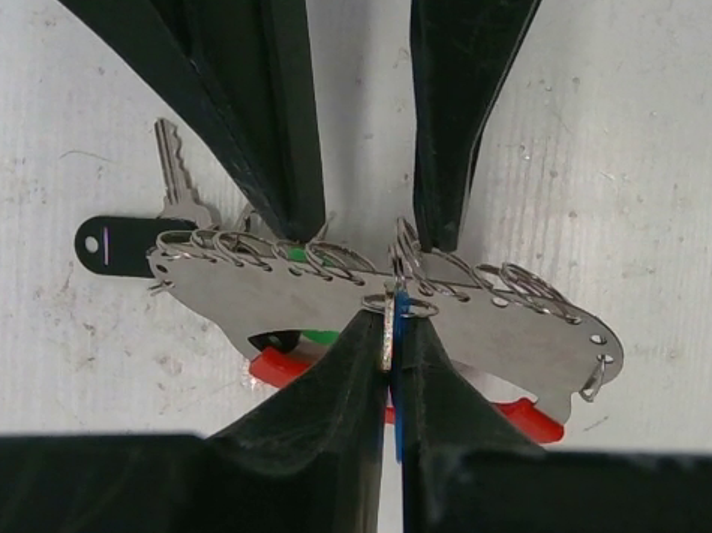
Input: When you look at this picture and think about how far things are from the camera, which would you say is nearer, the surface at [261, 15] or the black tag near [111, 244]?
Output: The surface at [261, 15].
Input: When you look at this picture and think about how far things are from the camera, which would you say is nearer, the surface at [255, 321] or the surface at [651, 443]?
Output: The surface at [255, 321].
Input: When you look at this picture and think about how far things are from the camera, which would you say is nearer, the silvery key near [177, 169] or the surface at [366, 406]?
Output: The surface at [366, 406].
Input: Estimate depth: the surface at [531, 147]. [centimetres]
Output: ~24.2 centimeters.
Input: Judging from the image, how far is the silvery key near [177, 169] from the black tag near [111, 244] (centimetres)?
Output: ~3.7 centimeters.
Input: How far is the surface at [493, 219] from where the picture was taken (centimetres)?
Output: ~24.6 centimeters.
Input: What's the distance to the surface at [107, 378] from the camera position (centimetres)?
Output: ~25.8 centimeters.
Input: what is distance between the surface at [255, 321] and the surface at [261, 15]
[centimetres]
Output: ~12.0 centimeters.
